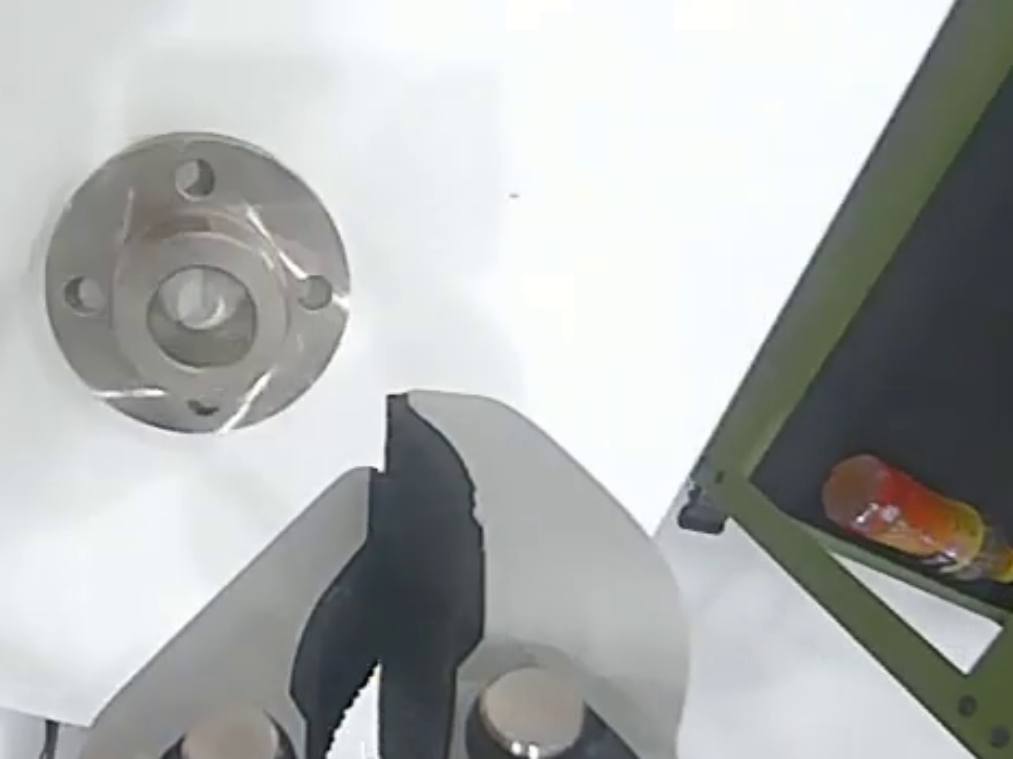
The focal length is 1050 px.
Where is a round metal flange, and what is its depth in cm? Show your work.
Location: (189, 274)
Edge pixels: (75, 193), (317, 375)
Size in pixels = √((317 - 75)² + (375 - 193)²) = 303 px
Actual size ≈ 5.5 cm
Distance from the camera = focal length · actual size / size in pixels = 1050 · 5.5 / 303 = 19.1 cm
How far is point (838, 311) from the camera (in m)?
0.765
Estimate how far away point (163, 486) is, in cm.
22.0
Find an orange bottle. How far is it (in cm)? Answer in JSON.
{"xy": [864, 495], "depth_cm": 82.8}
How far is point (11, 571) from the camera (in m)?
0.223
